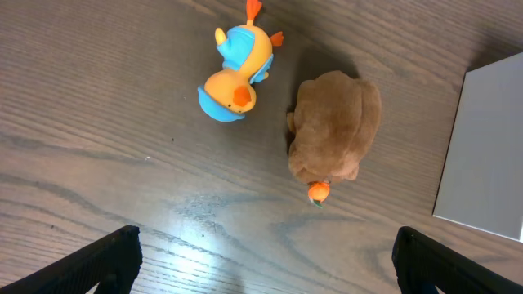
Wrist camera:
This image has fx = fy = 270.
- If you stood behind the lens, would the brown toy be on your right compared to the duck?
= yes
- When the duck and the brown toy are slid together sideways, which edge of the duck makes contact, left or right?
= right
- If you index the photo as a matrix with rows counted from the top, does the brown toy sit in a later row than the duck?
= yes
